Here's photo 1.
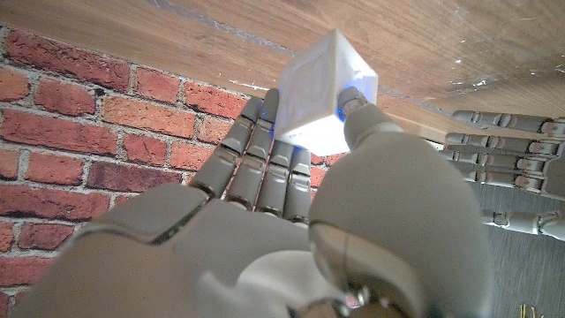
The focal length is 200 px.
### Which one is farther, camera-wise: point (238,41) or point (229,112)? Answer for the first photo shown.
Point (229,112)

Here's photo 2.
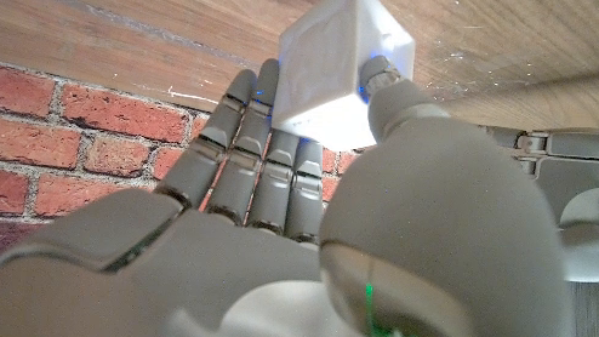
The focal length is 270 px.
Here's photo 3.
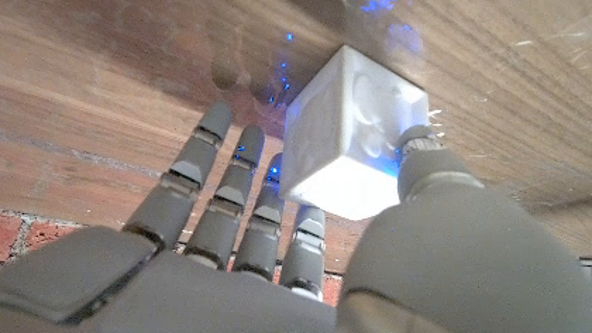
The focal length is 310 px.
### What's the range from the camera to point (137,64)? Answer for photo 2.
330 mm

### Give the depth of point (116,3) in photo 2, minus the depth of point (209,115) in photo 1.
-289 mm

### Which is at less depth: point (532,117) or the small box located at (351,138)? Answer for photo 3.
The small box located at (351,138)

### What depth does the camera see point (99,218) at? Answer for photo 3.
420 mm

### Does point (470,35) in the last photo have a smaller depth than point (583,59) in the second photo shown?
Yep

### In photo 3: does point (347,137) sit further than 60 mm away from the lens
Yep

